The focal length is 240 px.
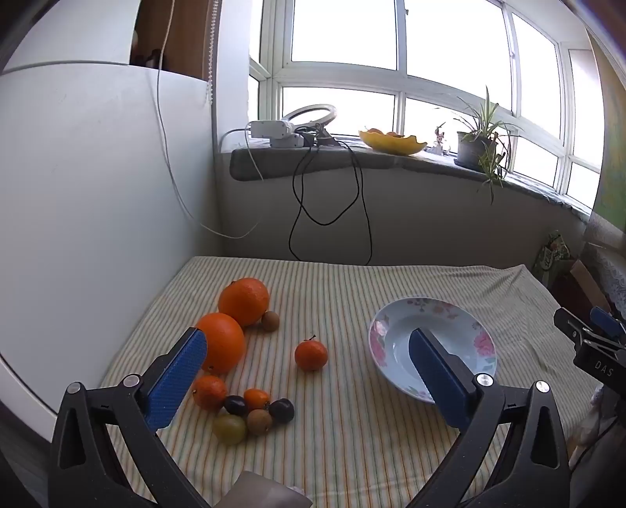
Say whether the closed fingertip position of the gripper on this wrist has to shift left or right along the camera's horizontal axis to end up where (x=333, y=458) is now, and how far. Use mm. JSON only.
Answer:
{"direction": "right", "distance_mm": 23}

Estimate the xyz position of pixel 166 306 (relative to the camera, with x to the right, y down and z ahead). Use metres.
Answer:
(-0.222, 0.076, 0.325)

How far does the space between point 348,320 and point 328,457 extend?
0.191 meters

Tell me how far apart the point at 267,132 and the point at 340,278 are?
424 millimetres

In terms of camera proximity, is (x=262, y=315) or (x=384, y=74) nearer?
(x=262, y=315)

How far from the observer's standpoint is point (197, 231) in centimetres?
50.2

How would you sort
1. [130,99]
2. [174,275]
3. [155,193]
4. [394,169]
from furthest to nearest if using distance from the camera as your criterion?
[394,169] → [174,275] → [155,193] → [130,99]

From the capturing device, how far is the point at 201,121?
17.64 inches

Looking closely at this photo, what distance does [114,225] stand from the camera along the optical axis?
0.807 ft

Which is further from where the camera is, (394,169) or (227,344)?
(394,169)

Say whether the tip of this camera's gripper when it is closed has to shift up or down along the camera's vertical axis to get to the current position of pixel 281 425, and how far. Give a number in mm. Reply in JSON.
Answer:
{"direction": "down", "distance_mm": 128}

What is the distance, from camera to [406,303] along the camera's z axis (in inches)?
12.30

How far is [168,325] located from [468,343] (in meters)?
0.415

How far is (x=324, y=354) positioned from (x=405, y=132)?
1316 millimetres

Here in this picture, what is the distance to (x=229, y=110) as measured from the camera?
55.7cm

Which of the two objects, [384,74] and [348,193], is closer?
[348,193]

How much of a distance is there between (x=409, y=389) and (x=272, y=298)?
0.235m

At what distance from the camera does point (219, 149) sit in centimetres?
54.4

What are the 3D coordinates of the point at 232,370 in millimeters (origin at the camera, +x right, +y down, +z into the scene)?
(-86, 128, 245)

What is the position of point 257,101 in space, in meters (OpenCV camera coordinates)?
(-0.261, -0.815, 1.028)

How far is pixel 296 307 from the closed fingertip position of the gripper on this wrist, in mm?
219

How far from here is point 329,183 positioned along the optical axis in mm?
561

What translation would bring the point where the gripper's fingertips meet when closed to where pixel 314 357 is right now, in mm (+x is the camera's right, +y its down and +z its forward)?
(7, 72, 113)

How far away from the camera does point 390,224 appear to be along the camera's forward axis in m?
0.608

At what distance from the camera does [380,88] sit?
0.997m

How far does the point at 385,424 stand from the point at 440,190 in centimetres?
57.3

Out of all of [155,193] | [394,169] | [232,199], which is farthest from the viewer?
[232,199]
